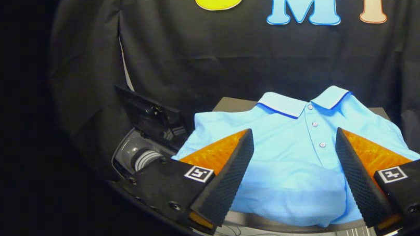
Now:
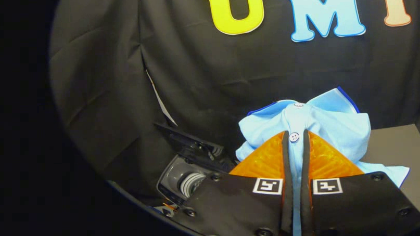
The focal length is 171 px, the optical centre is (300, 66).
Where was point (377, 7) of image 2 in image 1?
[355, 1]
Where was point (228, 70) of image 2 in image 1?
[198, 46]
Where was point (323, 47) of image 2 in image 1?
[296, 33]
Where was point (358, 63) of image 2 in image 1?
[328, 53]
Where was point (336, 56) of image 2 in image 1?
[308, 43]
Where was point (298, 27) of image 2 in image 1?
[275, 10]
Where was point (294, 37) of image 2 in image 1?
[269, 19]
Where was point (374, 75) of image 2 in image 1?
[343, 67]
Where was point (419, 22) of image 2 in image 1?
[394, 22]
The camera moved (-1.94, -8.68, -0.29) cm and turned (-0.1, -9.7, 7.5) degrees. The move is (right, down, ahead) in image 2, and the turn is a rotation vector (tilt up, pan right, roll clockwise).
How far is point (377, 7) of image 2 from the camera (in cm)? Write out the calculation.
Same point in image 1: (355, 1)
Lens distortion: too large to triangulate
Estimated depth ≈ 70.9 cm
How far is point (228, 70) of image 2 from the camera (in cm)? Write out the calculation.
Same point in image 1: (198, 46)
Lens distortion: too large to triangulate
Estimated depth ≈ 85.9 cm
